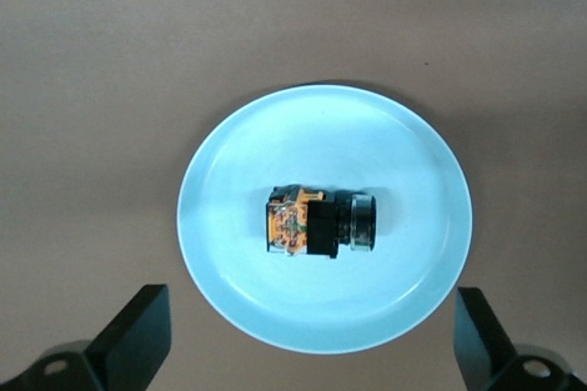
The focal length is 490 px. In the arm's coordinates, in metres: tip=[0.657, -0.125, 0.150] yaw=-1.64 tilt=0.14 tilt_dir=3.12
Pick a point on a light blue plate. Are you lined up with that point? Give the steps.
Light blue plate: pixel (317, 136)
Spot straight below the gripper: (324, 171)
Gap right in the image ≈ -0.004 m
Gap up in the image ≈ 0.024 m
Image right, in the arm's axes = (cos(yaw), sin(yaw)) = (cos(-1.64), sin(-1.64)) = (-0.069, -0.998)
Image up, in the arm's axes = (-sin(yaw), cos(yaw)) = (0.998, -0.069)
Move = gap right × image right + gap up × image up = -0.004 × (-0.069, -0.998) + 0.024 × (0.998, -0.069) = (0.024, 0.002) m
Goal = tip + move = (0.657, -0.125) + (0.024, 0.002) = (0.681, -0.123) m
Distance to move = √(0.024² + 0.002²) = 0.024 m
Lined up (within 0.02 m)? 0.024 ≥ 0.02, so no
